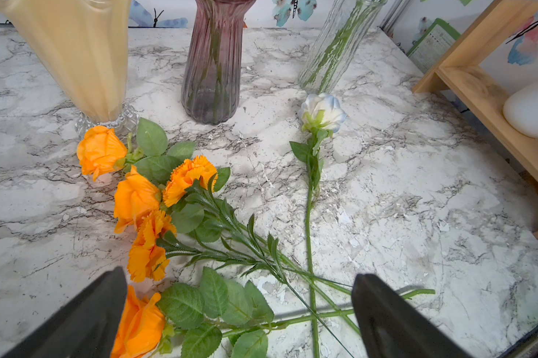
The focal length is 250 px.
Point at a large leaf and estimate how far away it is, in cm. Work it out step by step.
Pixel: (180, 303)
Opposite edges: (168, 288), (201, 322)
Size in the image = √((201 - 168)² + (322 - 288)²) = 47 px
Physical size ≈ 5.0 cm
Depth = focal length × physical size / size in the image = 250 × 5.0 / 47 = 26.6 cm
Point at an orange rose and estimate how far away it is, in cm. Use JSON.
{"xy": [102, 149], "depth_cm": 32.1}
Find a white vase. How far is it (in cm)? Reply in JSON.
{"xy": [523, 106], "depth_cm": 46.2}
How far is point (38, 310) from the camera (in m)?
0.258
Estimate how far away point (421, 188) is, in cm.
44.9
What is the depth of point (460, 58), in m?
0.556
